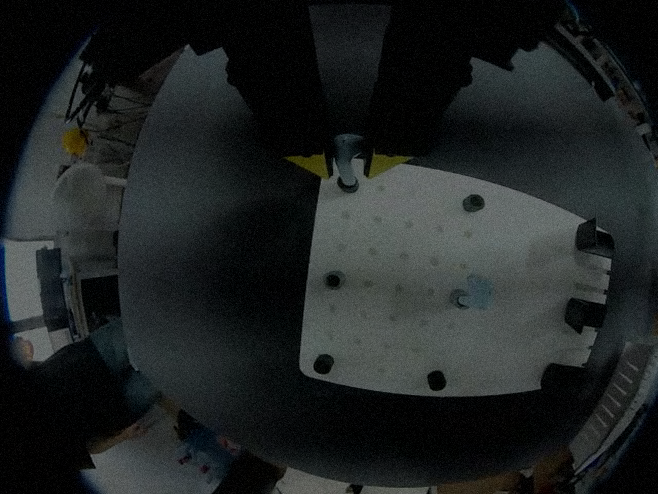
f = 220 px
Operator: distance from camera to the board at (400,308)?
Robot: 13.3 cm.
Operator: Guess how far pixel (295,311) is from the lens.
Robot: 15.4 cm.
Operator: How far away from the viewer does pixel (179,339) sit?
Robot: 18.7 cm.
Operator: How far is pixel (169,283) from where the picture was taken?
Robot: 18.7 cm.
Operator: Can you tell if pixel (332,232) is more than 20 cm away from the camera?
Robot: Nope.
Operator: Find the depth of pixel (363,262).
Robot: 13.7 cm.
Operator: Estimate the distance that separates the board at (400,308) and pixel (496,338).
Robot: 7.9 cm.
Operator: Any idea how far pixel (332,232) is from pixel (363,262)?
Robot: 2.8 cm.
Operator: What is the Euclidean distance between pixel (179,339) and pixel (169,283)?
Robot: 6.6 cm.
